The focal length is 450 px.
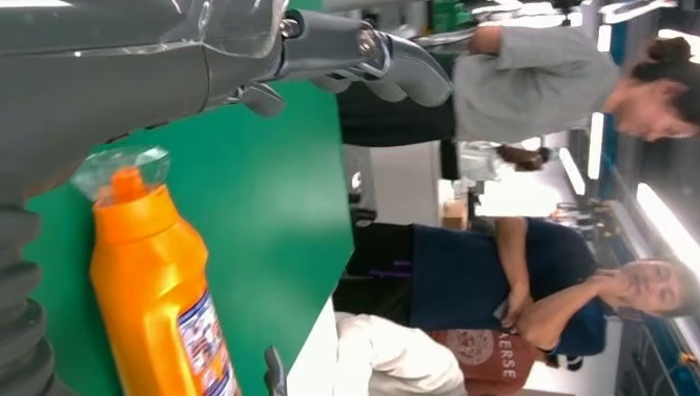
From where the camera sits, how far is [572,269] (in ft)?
4.16

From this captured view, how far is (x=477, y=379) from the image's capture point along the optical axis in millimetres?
1752

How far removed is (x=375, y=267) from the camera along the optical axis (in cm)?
135.2

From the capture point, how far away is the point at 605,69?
3.330 ft

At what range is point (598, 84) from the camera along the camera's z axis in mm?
1022

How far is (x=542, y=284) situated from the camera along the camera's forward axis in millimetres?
1272

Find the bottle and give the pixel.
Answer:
(163, 315)
